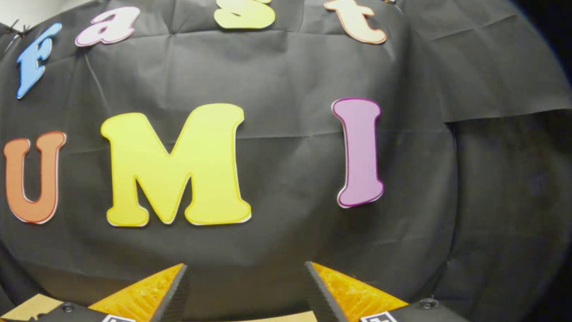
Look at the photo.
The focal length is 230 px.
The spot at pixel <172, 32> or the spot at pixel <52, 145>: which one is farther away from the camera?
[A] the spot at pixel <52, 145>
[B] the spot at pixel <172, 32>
[B] the spot at pixel <172, 32>

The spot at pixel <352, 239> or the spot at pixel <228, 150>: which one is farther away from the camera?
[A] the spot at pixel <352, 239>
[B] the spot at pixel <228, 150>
[A] the spot at pixel <352, 239>

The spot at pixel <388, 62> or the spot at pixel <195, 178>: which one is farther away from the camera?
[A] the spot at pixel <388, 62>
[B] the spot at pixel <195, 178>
[A] the spot at pixel <388, 62>

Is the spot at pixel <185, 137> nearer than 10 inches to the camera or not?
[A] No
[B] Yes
[A] No

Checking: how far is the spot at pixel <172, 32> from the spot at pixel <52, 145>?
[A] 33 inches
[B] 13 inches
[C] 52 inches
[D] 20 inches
[D] 20 inches

